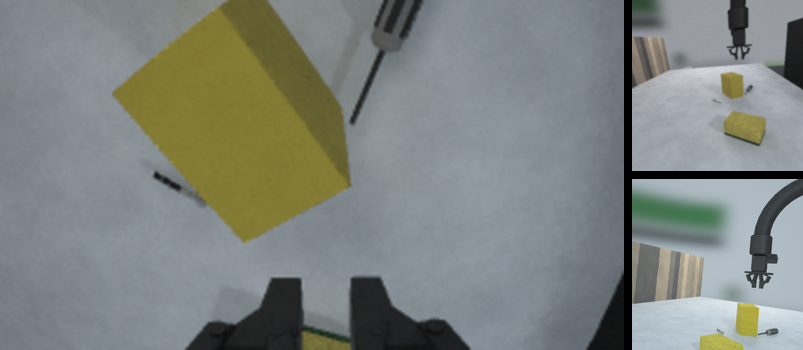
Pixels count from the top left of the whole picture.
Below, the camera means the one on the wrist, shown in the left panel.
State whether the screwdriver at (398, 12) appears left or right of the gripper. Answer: Right.
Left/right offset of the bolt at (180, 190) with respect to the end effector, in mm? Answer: Left by 91 mm.
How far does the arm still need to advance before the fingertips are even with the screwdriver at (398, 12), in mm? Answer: 131 mm.
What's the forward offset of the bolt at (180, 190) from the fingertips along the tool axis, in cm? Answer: 14.3 cm.
